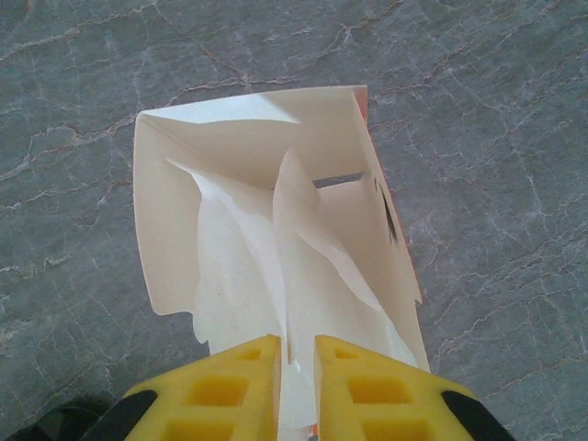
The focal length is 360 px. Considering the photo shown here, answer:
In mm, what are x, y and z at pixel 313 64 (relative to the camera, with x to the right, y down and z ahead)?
(10, -93, 217)

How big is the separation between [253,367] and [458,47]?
0.222 meters

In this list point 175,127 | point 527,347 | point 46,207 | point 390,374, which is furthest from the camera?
point 46,207

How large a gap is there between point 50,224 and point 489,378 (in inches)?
10.38

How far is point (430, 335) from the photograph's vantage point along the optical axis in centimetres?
19.5

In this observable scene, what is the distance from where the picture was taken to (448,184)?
205 millimetres

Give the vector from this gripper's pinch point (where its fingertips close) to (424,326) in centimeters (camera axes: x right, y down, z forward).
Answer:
(6.9, 2.5, 10.3)

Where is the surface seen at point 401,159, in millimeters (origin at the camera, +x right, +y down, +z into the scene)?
(60, -34, 208)

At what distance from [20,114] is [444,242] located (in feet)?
0.874

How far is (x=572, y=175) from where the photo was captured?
0.203 meters

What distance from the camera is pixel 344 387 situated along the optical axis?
0.066 meters

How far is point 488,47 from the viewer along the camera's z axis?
214 mm

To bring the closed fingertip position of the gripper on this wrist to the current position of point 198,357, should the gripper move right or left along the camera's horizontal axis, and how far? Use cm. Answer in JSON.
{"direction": "left", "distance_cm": 5.5}

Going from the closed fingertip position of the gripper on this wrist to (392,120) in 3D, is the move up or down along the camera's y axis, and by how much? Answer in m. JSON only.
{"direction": "up", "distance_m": 0.092}

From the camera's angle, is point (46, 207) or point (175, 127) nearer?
point (175, 127)

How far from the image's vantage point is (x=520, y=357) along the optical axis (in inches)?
7.57

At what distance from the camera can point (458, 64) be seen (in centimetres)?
21.4

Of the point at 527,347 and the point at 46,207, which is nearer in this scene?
the point at 527,347

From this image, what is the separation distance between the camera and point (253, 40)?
0.220 meters

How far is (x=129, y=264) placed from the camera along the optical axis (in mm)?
207

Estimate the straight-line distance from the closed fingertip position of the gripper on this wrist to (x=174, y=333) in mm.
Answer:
132

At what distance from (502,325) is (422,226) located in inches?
2.70

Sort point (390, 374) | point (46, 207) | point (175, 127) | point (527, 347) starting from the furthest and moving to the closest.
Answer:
1. point (46, 207)
2. point (527, 347)
3. point (175, 127)
4. point (390, 374)

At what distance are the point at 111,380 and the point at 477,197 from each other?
0.757ft

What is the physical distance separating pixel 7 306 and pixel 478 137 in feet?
0.953

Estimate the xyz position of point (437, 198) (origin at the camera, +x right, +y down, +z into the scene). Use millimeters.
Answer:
(80, -11, 204)
